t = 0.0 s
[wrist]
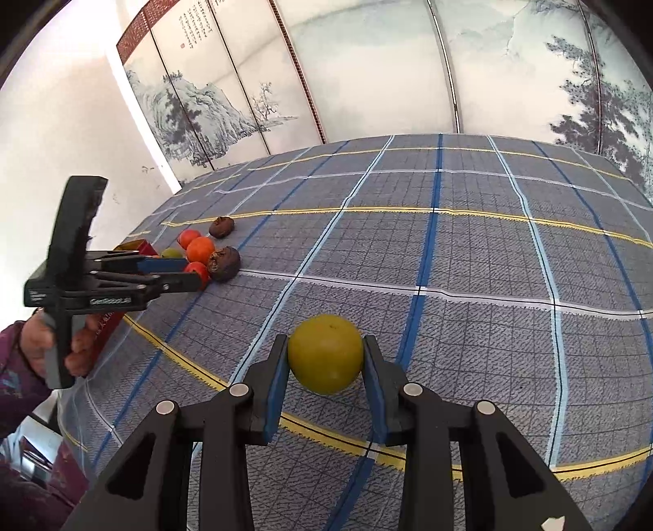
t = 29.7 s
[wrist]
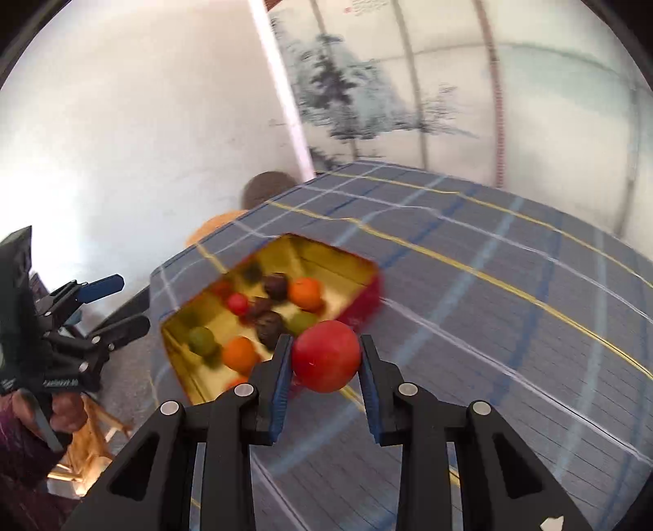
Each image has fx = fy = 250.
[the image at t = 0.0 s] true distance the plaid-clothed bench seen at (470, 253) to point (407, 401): 15.5cm
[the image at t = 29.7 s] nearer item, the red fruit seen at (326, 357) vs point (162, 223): the red fruit seen at (326, 357)
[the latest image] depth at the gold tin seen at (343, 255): 30.5cm
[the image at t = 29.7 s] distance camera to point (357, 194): 55.3cm
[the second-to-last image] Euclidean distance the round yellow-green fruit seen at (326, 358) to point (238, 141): 148.4cm
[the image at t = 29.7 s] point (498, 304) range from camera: 24.2cm
